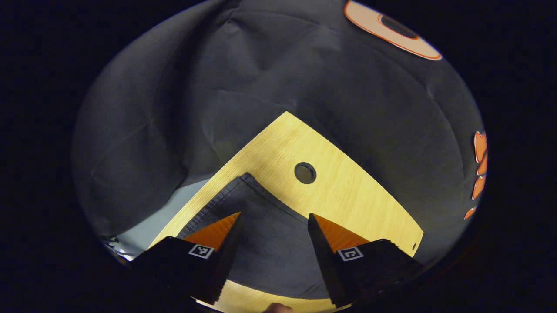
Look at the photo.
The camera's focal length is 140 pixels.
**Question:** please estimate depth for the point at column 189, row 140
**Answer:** Approx. 26.0 inches

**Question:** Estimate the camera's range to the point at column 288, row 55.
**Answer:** Approx. 13.8 inches

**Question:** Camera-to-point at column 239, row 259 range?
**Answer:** Approx. 7.6 inches

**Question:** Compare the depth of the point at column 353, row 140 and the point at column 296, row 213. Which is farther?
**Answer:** The point at column 353, row 140

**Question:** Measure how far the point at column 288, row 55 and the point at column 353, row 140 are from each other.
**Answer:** Approx. 17.4 inches

